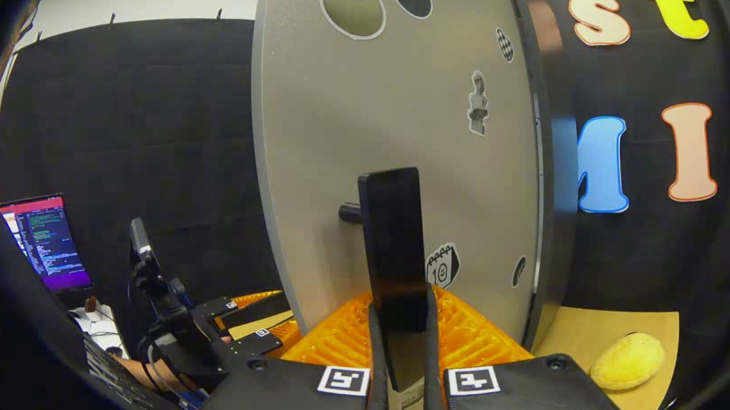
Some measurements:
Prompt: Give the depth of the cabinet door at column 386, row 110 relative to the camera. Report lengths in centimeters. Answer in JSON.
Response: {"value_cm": 14.1}

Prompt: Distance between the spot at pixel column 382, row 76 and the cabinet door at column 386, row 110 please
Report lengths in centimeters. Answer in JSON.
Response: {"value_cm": 2.2}

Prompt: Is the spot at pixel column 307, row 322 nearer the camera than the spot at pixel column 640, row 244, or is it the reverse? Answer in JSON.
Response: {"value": "spot at pixel column 307, row 322"}

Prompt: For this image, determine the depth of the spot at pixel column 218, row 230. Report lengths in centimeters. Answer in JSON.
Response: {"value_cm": 74.2}

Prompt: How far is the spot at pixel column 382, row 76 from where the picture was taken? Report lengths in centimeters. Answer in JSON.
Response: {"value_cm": 13.8}

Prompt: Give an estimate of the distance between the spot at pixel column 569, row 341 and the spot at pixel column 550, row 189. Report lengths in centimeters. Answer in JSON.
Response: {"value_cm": 52.9}

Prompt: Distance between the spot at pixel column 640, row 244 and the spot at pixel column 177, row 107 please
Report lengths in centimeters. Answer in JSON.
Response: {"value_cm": 135.8}

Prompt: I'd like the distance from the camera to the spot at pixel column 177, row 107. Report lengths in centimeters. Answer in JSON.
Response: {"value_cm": 62.3}

